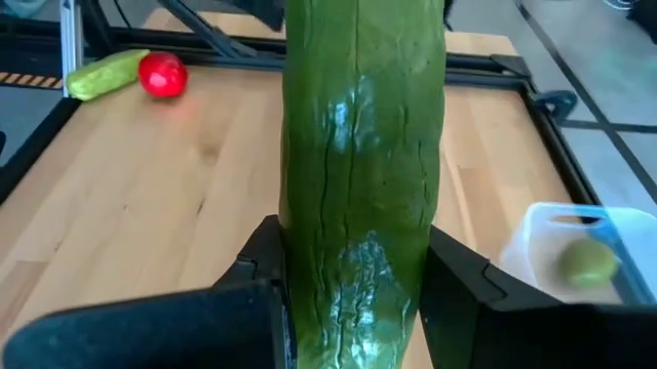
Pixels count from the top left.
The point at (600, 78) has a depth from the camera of 209.7 centimeters.
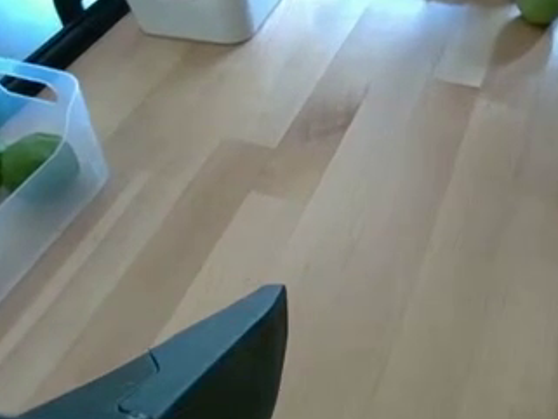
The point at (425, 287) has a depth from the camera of 36.0 centimeters.
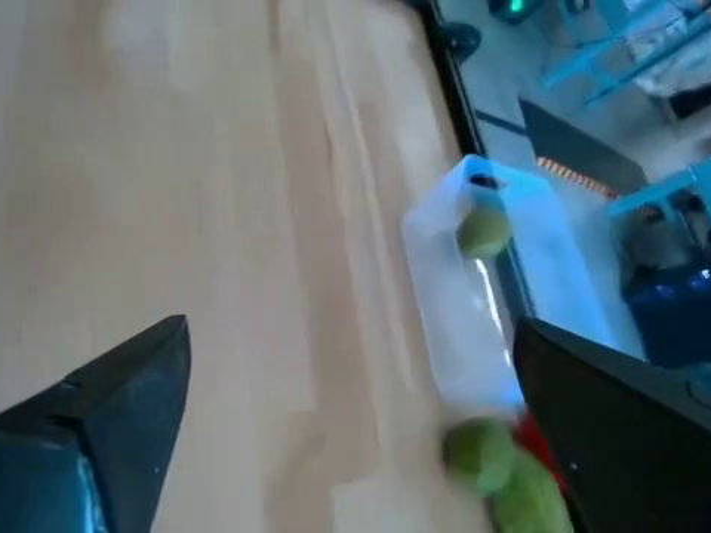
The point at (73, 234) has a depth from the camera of 26.0 centimeters.
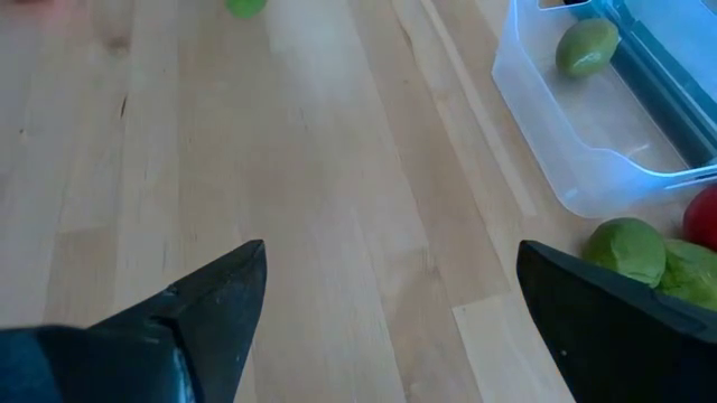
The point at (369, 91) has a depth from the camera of 34.7 centimeters.
